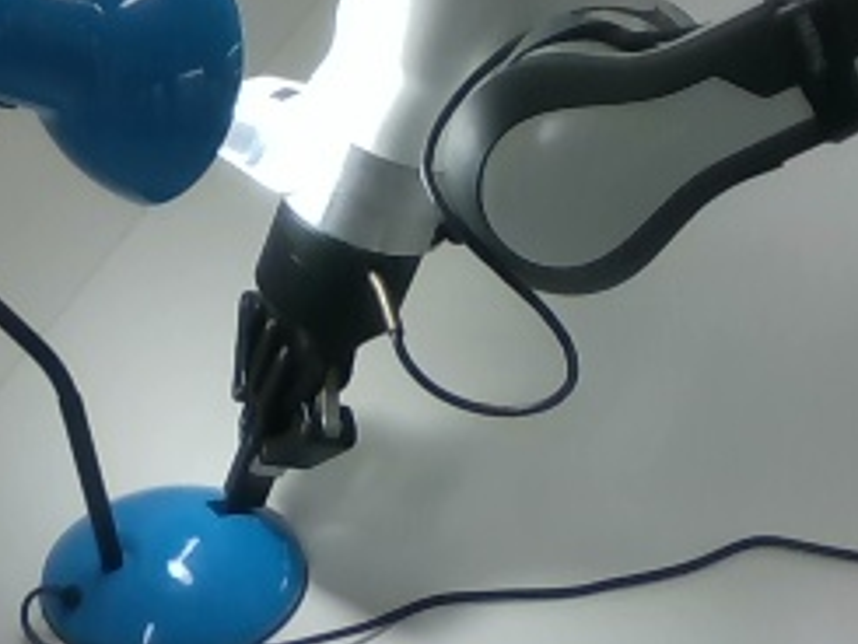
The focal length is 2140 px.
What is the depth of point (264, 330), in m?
1.07
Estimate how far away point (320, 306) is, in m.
1.01
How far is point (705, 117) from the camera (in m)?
0.84
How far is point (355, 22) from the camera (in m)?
0.95
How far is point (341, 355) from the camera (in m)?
1.03
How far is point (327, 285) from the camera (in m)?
1.01
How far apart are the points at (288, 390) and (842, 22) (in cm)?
34.8
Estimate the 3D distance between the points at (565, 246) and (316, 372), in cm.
20.1
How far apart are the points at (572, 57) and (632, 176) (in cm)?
6.2
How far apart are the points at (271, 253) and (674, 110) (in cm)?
25.0
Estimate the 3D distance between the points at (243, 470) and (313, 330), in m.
0.11
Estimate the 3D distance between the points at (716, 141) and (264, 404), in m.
0.31
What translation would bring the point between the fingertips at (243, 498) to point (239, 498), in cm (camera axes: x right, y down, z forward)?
-0.1, 0.0, -1.4
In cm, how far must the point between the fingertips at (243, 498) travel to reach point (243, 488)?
1.7
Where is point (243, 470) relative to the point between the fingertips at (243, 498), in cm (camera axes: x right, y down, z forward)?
0.1, -1.5, -2.1
